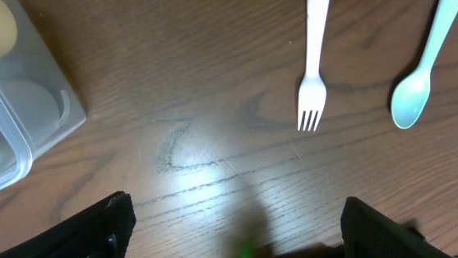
Horizontally in the image, which side of the gripper is the pale blue spoon at (410, 96) on?
Right.
When the pale blue spoon at (410, 96) is moved to the fork at (312, 93), does it go right or left in the photo?
Left.
Direction check: does moving the fork at (312, 93) to the container at (28, 112) mean going left or right in the image?
Left.
